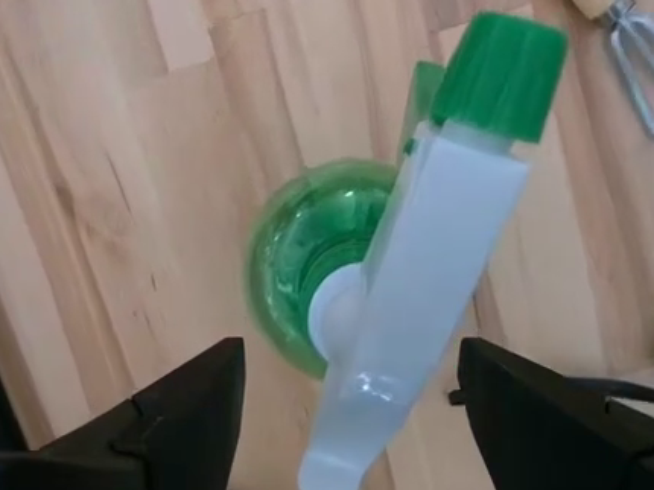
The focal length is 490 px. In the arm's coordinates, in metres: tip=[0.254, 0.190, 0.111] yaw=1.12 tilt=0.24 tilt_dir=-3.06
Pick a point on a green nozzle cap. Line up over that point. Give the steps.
Green nozzle cap: at (495, 98)
Spot straight below the gripper: (356, 364)
Offset right in the picture ≈ 0.019 m
Offset up in the picture ≈ 0.048 m
Picture right, in the arm's axes = (cos(yaw), sin(yaw)) = (cos(1.12), sin(1.12)) = (0.436, 0.900)
Picture up, in the arm's axes = (-sin(yaw), cos(yaw)) = (-0.900, 0.436)
Move = offset right · picture right + offset up · picture up = 0.019 · (0.436, 0.900) + 0.048 · (-0.900, 0.436) = (-0.035, 0.038) m
Target = tip + move = (0.254, 0.190) + (-0.035, 0.038) = (0.219, 0.228) m
Distance to move = √((-0.035)² + 0.038²) = 0.052 m
Already lined up (within 0.02 m)? 0.052 ≥ 0.02, so no
